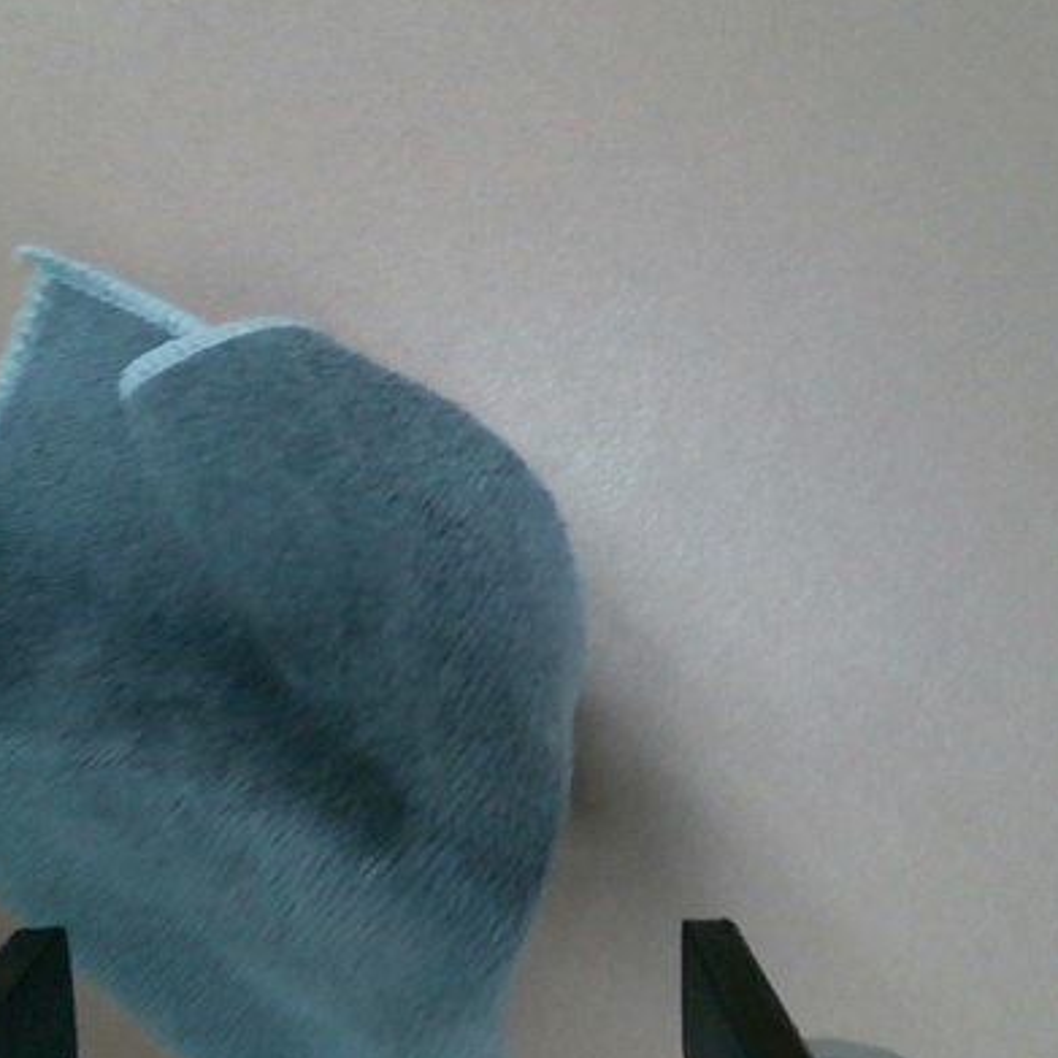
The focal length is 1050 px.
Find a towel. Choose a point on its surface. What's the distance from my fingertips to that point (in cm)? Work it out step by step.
Where the fingertips would meet: pixel (381, 937), depth ≈ 16.4 cm
Towel: pixel (242, 658), depth ≈ 21.1 cm
Ahead = object depth − fingertip depth = 21.1 − 16.4 = 4.7 cm
Right of the fingertips ≈ -3.1 cm
Down from the fingertips ≈ -3.9 cm
Distance = √(ahead² + right² + down²) = √(4.7² + (-3.1)² + (-3.9)²) = 6.8 cm
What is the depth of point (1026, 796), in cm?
23.2
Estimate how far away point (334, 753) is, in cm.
19.2
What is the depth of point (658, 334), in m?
0.234
